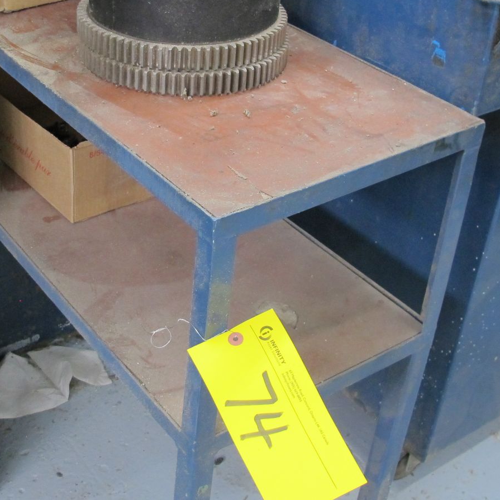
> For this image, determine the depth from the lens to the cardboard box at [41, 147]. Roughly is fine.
155 cm
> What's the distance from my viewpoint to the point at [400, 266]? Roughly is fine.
154 cm
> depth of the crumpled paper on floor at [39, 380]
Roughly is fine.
199 cm
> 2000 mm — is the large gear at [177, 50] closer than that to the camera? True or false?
True
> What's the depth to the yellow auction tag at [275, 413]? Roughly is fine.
124 cm
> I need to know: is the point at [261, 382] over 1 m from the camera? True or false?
True
